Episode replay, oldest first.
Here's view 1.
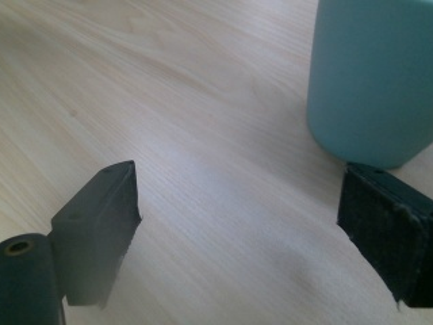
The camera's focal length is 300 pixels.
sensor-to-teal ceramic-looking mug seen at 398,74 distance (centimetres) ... 10.4
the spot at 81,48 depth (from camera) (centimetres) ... 25.0
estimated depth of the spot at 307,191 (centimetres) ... 16.5
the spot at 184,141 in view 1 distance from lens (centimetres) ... 18.9
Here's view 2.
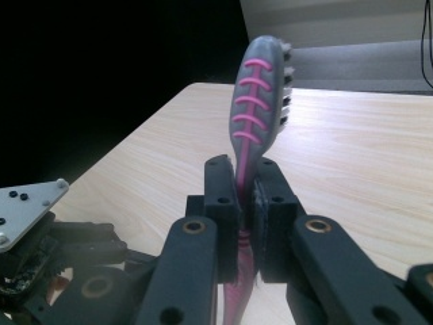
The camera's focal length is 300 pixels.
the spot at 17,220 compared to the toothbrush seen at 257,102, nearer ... toothbrush seen at 257,102
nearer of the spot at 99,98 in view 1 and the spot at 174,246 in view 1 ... spot at 174,246 in view 1
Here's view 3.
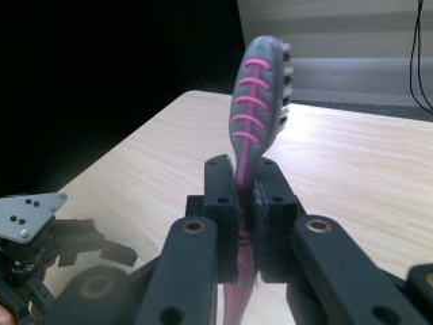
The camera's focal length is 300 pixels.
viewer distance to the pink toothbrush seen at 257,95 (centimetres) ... 8.2
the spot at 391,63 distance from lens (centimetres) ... 133.1
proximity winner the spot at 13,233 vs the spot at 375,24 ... spot at 13,233
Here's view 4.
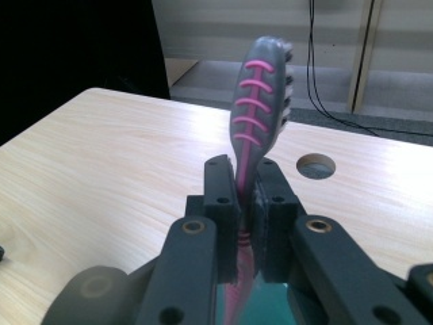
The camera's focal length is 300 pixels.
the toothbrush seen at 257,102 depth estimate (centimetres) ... 8.2
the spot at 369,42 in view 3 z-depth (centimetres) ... 129.4
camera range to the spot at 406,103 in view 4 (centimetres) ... 146.8
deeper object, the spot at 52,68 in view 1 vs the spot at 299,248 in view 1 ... spot at 52,68 in view 1
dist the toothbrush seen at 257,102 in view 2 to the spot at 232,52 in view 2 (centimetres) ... 138.5
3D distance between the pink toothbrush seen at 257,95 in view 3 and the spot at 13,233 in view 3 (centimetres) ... 25.4
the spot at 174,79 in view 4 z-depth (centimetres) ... 207.0
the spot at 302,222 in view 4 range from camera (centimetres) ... 7.4
